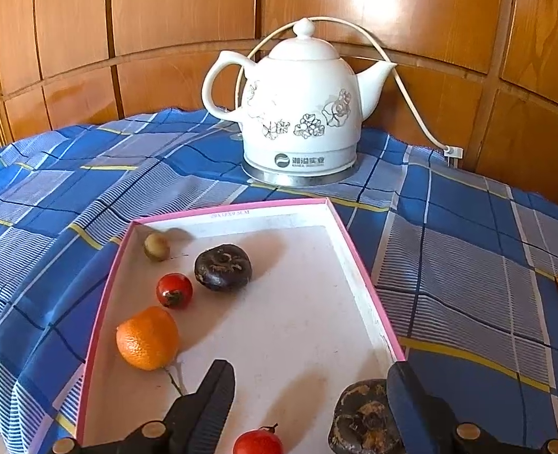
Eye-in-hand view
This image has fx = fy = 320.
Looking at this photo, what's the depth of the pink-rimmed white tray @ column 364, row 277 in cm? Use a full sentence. The pink-rimmed white tray @ column 364, row 277 lies at roughly 21.5cm from the camera.
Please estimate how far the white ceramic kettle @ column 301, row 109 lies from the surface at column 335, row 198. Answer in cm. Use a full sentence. Between the white ceramic kettle @ column 301, row 109 and the surface at column 335, row 198, the distance is 10.5cm.
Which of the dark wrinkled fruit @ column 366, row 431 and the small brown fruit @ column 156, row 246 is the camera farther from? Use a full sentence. Given the dark wrinkled fruit @ column 366, row 431 and the small brown fruit @ column 156, row 246, the farther one from the lens is the small brown fruit.
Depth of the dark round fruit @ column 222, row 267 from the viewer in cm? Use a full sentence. From the lens, the dark round fruit @ column 222, row 267 is about 23.1cm away.
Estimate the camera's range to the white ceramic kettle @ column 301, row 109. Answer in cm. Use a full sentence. The distance between the lens and the white ceramic kettle @ column 301, row 109 is 33.3cm.
